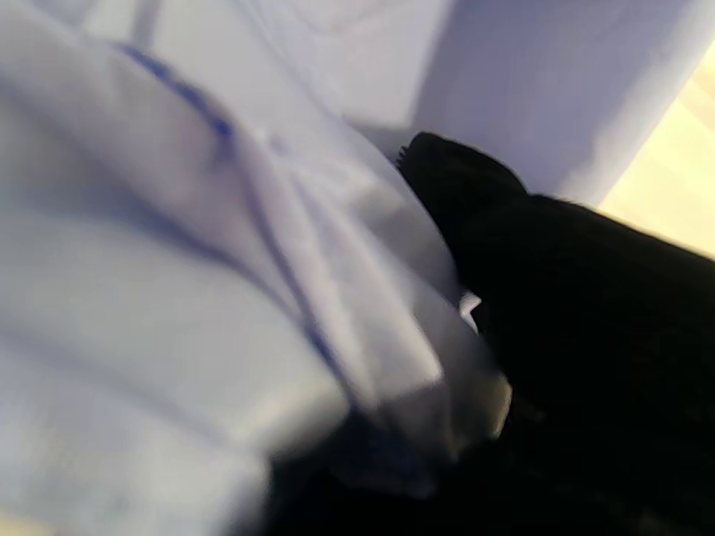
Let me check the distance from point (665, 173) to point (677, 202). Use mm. roughly 35 millimetres
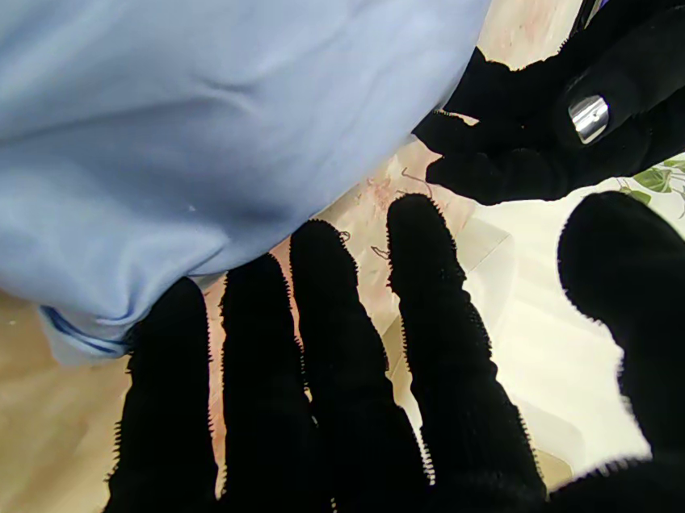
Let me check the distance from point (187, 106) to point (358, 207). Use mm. roughly 240 millimetres
